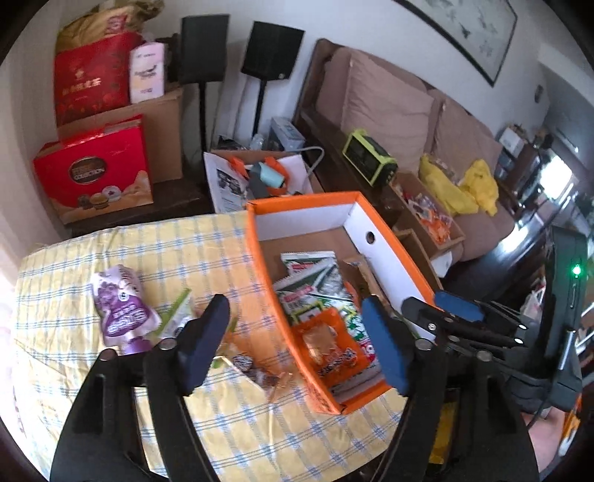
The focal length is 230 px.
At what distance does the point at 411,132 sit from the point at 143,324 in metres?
1.098

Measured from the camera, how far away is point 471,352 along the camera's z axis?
0.091m

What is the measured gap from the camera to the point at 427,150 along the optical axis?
105.3 cm

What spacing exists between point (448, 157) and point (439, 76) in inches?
21.82

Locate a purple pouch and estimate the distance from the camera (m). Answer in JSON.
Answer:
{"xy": [122, 304], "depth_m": 0.199}

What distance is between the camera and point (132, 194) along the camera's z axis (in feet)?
1.602

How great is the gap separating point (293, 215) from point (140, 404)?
1.000 ft

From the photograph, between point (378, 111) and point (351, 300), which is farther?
point (378, 111)

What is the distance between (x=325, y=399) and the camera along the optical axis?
0.151 meters

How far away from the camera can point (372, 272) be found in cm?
33.6

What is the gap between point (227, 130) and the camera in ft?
2.963

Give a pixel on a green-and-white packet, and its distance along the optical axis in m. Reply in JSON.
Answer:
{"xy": [178, 315], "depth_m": 0.211}

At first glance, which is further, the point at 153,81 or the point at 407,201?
the point at 407,201

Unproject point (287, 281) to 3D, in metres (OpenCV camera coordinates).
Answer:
(-0.009, 0.048, 0.261)

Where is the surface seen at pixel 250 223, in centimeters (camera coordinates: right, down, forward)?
(-5.0, -1.9, 25.2)

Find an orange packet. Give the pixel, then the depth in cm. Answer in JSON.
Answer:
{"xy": [328, 346], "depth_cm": 21.4}

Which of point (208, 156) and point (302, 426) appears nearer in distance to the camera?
point (302, 426)

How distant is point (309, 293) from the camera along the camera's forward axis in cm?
24.8

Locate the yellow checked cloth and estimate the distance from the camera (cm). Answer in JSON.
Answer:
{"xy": [230, 419], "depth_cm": 17.3}

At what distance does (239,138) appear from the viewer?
0.950 meters

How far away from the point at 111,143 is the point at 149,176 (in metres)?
0.154

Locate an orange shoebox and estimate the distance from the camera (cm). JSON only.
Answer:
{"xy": [264, 275], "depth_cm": 21.5}
